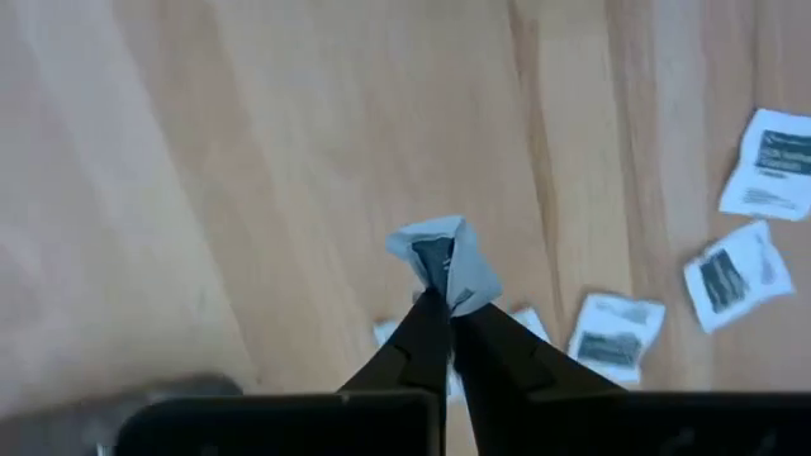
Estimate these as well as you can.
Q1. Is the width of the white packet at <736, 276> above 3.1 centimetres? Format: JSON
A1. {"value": true}

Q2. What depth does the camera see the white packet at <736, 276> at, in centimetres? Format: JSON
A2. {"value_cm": 23.5}

